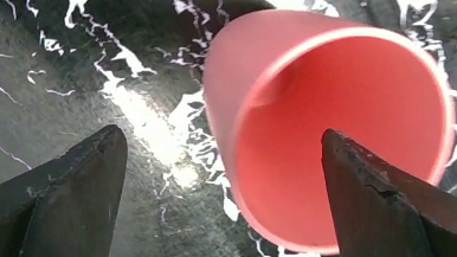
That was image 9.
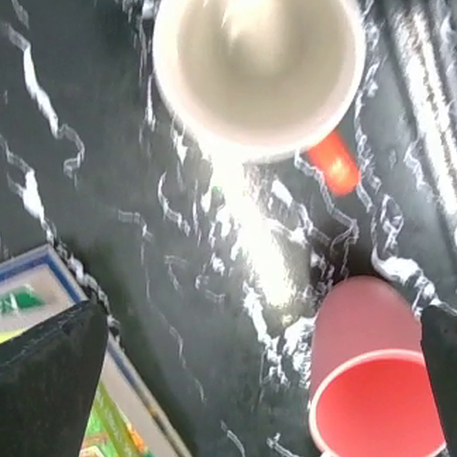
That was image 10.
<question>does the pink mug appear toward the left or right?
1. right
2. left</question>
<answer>1</answer>
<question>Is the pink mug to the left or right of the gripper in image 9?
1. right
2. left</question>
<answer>1</answer>
